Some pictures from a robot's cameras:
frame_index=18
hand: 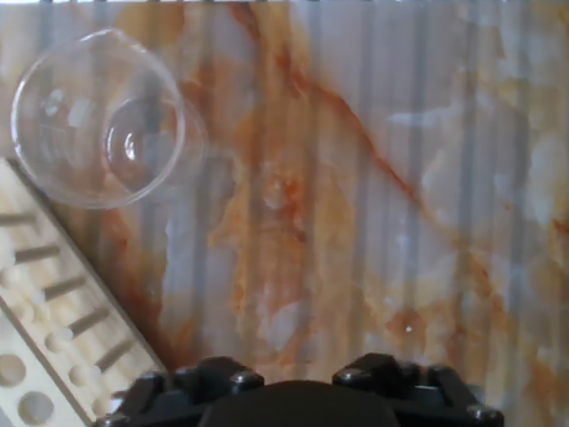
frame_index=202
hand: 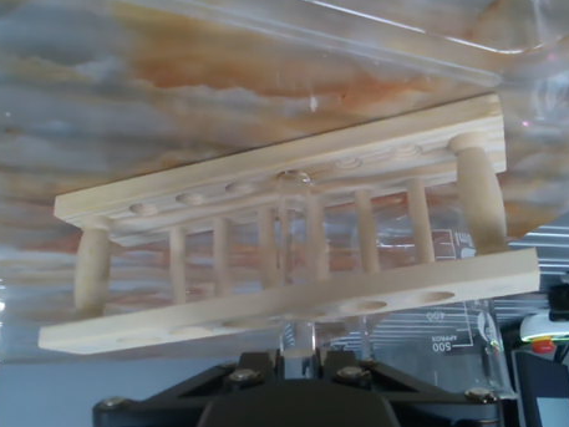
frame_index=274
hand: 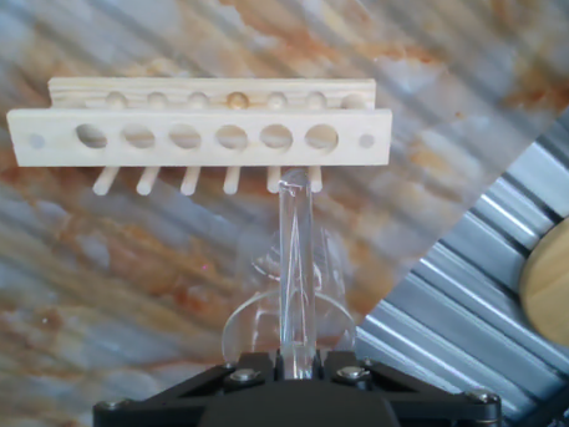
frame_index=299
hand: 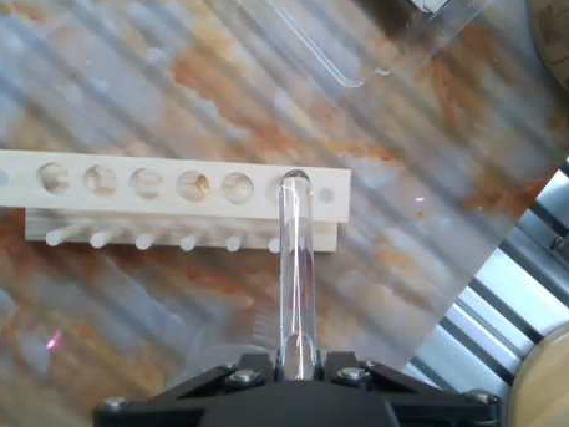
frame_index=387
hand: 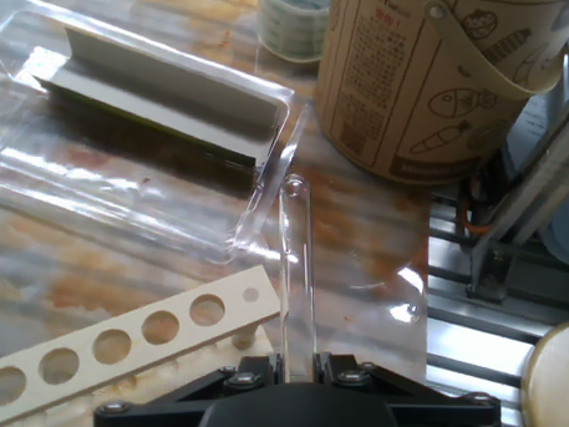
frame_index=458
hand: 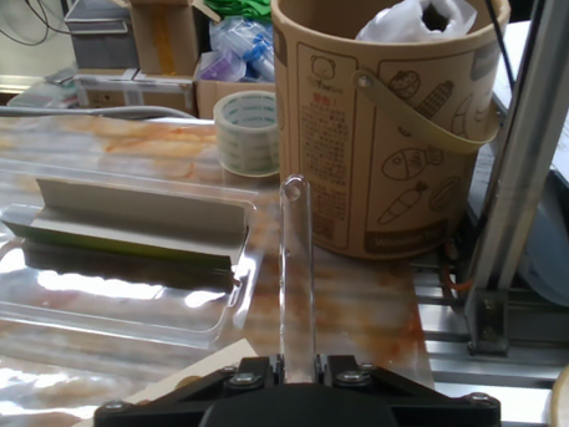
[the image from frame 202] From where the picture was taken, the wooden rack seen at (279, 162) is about 274 millimeters away.
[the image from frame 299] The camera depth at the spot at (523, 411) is 450 millimeters.
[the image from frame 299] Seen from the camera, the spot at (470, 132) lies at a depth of 445 millimeters.
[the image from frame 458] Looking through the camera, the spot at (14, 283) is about 515 millimeters away.
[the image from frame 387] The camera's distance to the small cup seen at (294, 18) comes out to 567 millimeters.
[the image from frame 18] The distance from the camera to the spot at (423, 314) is 428 millimeters.
